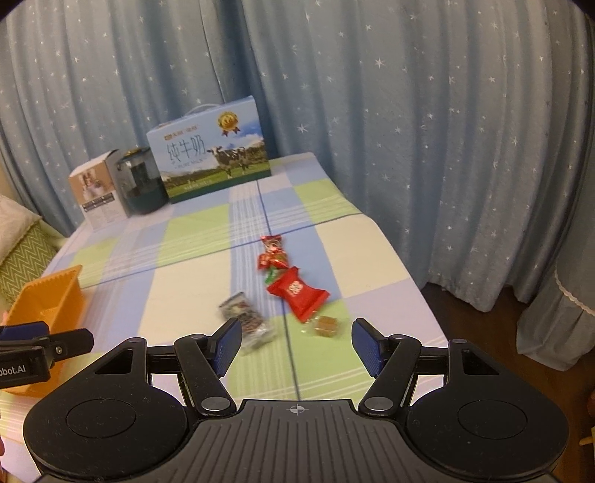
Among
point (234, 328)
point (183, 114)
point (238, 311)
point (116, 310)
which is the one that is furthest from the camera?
point (183, 114)

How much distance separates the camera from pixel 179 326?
35.3cm

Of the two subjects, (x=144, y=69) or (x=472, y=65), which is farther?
(x=144, y=69)

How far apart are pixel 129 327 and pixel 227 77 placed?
0.692m

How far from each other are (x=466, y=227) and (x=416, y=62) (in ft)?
2.165

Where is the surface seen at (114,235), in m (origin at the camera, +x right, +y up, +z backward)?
(-0.467, 0.055, -0.603)

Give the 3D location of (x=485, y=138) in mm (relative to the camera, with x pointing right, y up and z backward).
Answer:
(633, 400, -716)

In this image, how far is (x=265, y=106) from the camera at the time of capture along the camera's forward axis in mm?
755

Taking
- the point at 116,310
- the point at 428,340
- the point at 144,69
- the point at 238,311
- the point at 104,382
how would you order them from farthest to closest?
1. the point at 144,69
2. the point at 116,310
3. the point at 238,311
4. the point at 428,340
5. the point at 104,382

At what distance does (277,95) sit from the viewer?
0.706 meters

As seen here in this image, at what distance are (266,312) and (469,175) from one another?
0.900m

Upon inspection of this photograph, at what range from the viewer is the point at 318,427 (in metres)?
0.050

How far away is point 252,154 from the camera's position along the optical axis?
644 millimetres

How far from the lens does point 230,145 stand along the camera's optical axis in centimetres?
61.8

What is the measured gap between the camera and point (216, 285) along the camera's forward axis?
407 millimetres

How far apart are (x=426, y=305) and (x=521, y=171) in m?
0.777

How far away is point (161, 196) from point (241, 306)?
0.486m

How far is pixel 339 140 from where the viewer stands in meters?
0.793

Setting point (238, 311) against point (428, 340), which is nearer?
point (428, 340)

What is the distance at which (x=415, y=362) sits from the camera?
2.97 inches

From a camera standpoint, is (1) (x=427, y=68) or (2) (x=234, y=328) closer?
(2) (x=234, y=328)

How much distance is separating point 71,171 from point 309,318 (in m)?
1.386

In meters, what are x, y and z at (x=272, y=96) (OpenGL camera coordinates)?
(-0.069, 0.462, -0.702)
